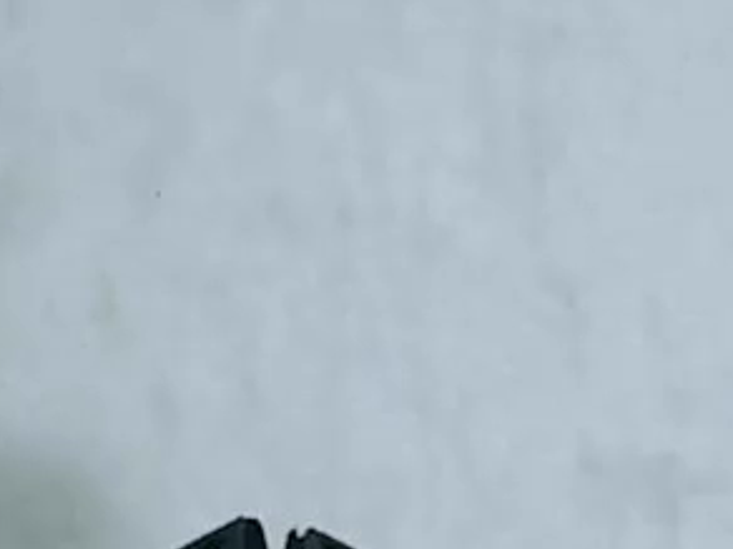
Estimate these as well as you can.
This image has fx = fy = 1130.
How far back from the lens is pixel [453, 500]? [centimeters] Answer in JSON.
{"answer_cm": 16.9}
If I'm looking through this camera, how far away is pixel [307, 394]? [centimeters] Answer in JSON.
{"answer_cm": 16.6}
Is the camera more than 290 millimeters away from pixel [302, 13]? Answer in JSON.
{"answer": false}
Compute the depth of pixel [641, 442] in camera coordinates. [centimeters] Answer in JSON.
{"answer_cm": 18.3}
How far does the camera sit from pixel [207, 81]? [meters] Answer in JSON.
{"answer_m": 0.175}
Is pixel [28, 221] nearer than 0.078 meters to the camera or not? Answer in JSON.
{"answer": false}
